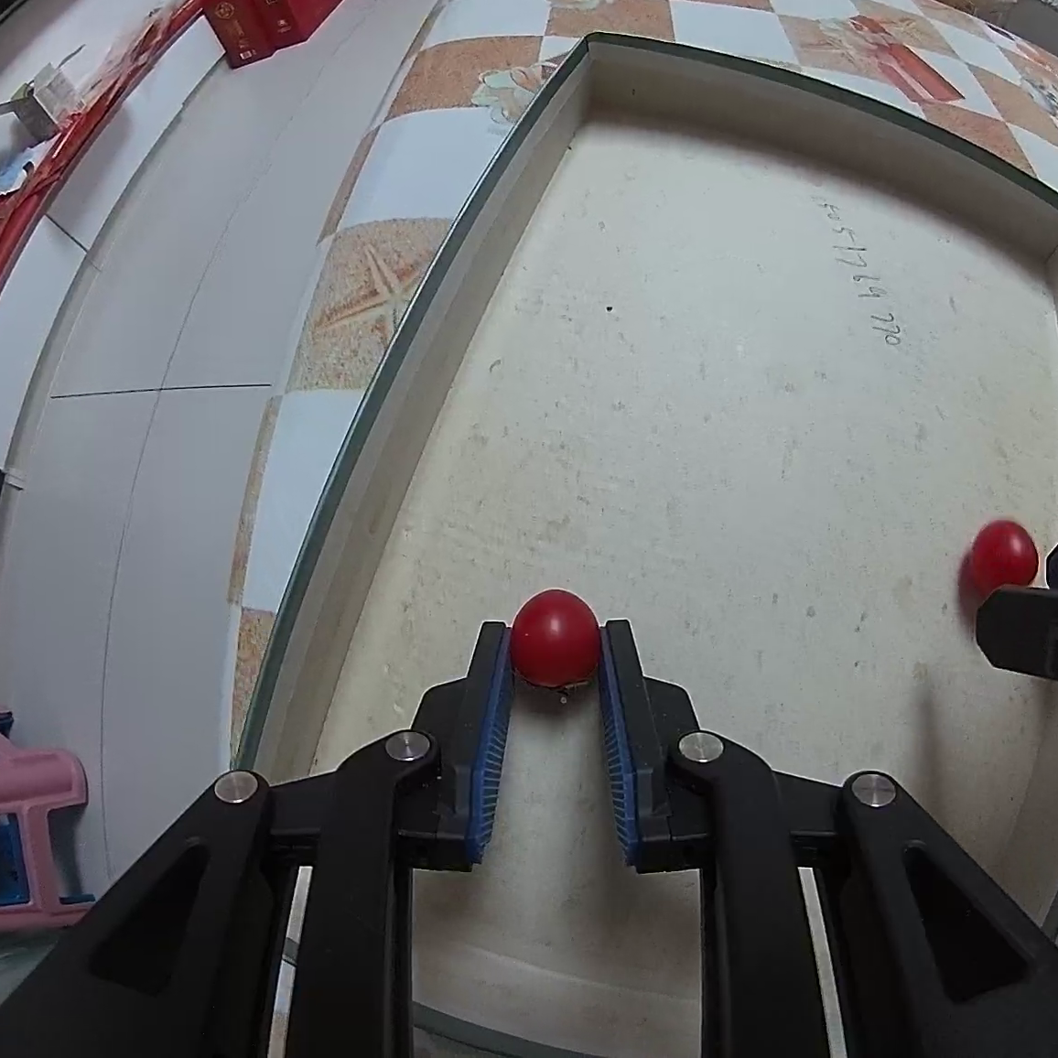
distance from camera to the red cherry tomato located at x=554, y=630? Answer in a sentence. From where the picture was taken, the red cherry tomato located at x=554, y=630 is about 11.8 cm away.
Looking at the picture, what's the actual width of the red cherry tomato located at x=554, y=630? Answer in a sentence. The breadth of the red cherry tomato located at x=554, y=630 is about 1.9 cm.
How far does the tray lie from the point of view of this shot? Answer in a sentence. From the lens, the tray is about 15.3 cm away.
